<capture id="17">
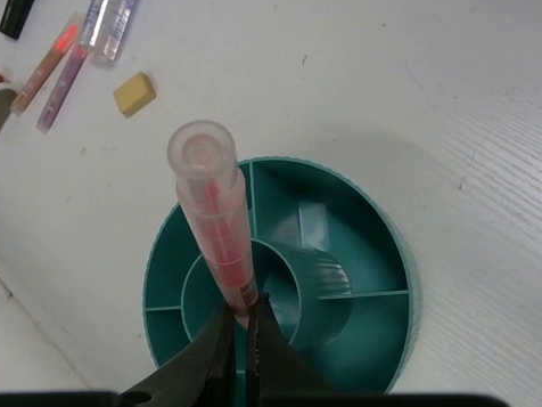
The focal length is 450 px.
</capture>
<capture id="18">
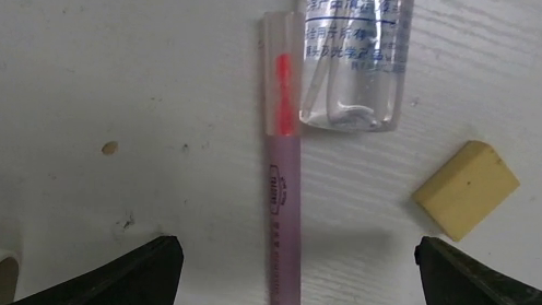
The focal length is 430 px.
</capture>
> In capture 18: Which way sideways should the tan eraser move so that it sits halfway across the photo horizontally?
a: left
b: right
a
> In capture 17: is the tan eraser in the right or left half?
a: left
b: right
a
